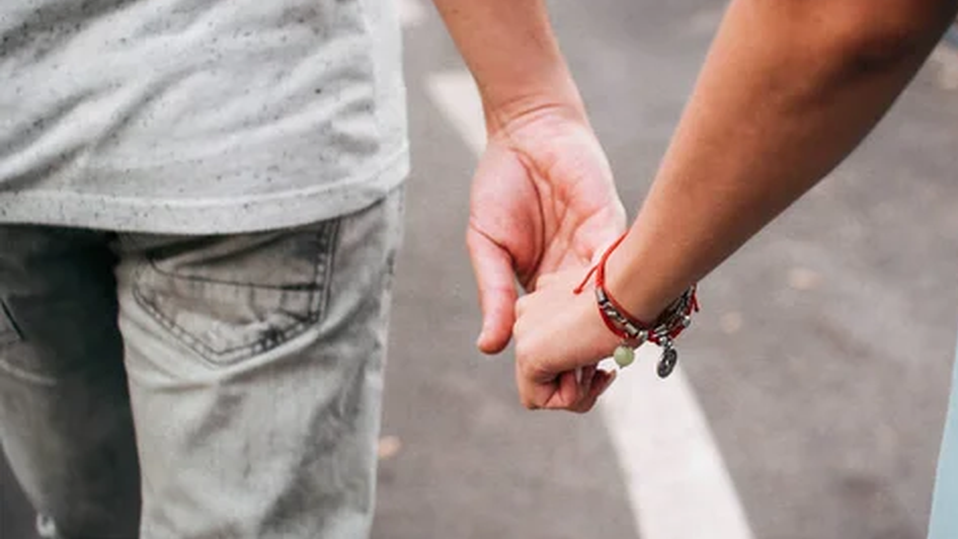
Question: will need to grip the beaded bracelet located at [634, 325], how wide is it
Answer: 0.07m

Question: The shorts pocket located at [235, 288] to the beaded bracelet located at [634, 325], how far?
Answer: Close to 0.30m.

